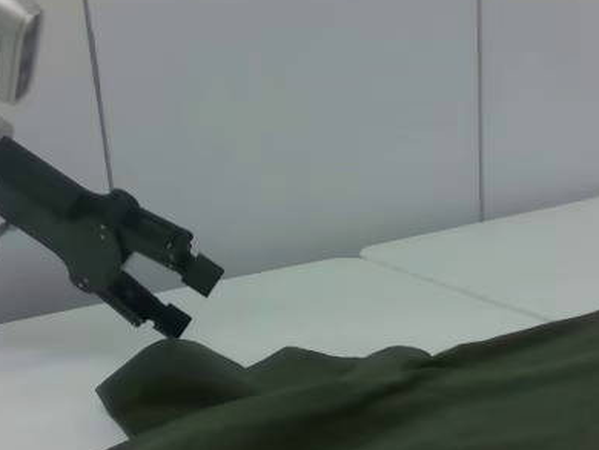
dist the point at column 380, row 160 to the pale wall at column 384, row 76 (cm): 8.3
the point at column 168, row 243 distance to camera (cm): 60.0
farther of the point at column 23, row 189 and the pale wall at column 384, row 76: pale wall at column 384, row 76
closer: the point at column 440, row 132 or the point at column 271, row 298: point at column 271, row 298
